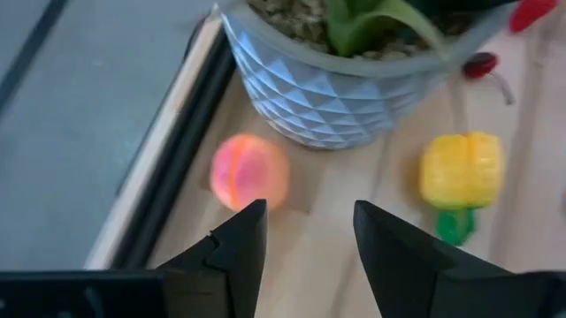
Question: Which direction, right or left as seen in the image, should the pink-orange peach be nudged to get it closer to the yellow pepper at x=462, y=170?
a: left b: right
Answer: b

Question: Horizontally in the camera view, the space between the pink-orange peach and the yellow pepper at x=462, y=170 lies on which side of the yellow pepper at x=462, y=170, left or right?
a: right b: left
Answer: b

